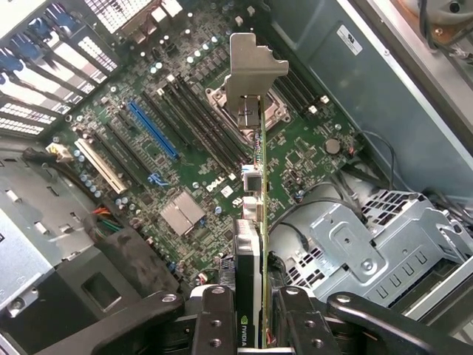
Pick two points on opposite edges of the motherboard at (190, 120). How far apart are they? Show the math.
Actual size: about 29.3 cm
Edges: (128, 46), (273, 220)
Size in the image = sqrt((273 - 128)^2 + (220 - 46)^2) = 226 px
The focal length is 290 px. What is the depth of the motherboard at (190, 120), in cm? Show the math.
Depth = focal length * actual size / size in the image = 290 * 29.3 / 226 = 37.6 cm
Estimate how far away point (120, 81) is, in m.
0.379
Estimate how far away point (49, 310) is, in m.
0.238
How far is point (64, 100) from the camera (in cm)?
35.0
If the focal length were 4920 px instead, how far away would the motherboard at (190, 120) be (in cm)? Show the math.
Depth = focal length * actual size / size in the image = 4920 * 29.3 / 226 = 637.9 cm
